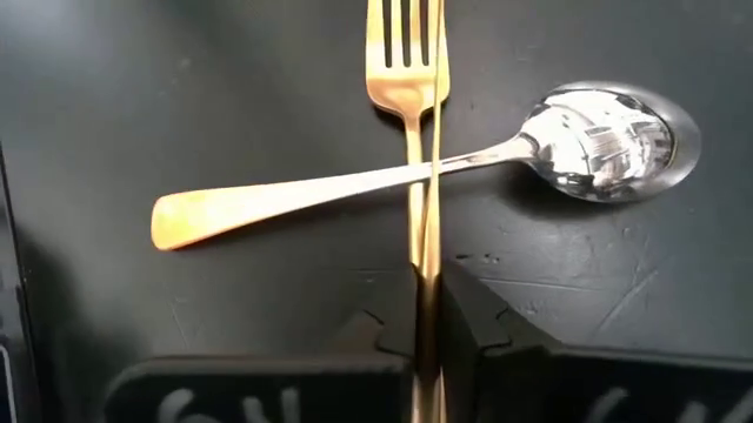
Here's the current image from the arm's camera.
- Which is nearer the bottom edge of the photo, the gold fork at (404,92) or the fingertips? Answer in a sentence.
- The fingertips are closer to the bottom edge than the gold fork at (404,92).
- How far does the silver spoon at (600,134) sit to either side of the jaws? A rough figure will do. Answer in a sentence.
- The left/right displacement of the silver spoon at (600,134) relative to the tool tip is 5 cm right.
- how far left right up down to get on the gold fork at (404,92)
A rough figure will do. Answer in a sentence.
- The end effector points straight at the gold fork at (404,92) after shifting 0 cm left and 5 cm up.
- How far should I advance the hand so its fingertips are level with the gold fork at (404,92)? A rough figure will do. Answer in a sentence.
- The forward distance from the fingertips along the gripper's pointing direction to the gold fork at (404,92) is 3 cm.
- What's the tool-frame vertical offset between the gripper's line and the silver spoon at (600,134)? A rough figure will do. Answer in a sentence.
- In the wrist camera image, the vertical offset of the silver spoon at (600,134) from the gripper's pointing line is 4 cm up.
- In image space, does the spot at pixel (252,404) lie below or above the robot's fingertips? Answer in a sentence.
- The spot at pixel (252,404) appears below the robot's fingertips in the photo.
